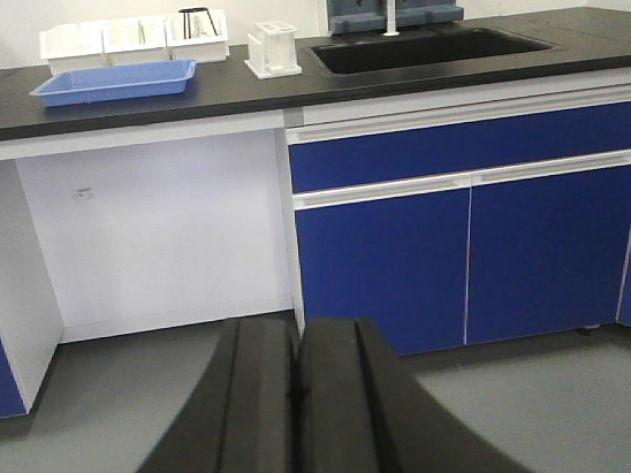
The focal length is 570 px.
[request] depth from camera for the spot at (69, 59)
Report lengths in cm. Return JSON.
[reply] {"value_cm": 142.4}
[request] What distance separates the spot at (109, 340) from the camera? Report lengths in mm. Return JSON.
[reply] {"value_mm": 1697}
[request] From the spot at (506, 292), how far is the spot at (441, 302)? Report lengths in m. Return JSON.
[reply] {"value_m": 0.156}
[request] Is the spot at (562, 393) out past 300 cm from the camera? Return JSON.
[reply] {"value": false}
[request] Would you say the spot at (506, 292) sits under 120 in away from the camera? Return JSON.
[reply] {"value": true}
